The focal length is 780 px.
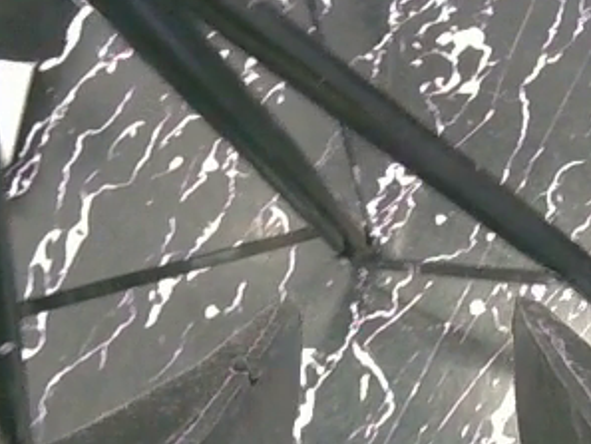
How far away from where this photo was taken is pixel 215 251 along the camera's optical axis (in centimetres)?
41.9

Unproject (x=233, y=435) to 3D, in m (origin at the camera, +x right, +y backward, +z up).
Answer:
(-0.007, -0.097, -0.026)

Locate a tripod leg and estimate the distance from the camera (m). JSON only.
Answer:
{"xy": [452, 160], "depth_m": 0.197}

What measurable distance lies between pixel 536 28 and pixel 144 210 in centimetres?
23.4

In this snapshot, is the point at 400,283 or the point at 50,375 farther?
the point at 50,375

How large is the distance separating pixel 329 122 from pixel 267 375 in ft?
1.045

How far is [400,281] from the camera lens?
1.247ft

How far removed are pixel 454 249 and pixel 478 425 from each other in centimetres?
8.4

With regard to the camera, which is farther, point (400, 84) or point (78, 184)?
point (78, 184)

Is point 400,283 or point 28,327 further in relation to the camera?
point 28,327

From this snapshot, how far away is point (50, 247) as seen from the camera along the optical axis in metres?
0.459

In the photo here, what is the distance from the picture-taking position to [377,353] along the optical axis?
372mm

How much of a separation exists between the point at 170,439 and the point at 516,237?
15.0 cm

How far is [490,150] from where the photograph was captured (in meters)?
0.386

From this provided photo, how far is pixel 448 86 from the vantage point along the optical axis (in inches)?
15.99

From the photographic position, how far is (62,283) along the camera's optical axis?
1.470 feet

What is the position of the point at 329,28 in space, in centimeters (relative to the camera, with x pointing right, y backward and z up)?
(2.0, -44.5, 10.9)

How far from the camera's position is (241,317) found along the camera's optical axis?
404 mm
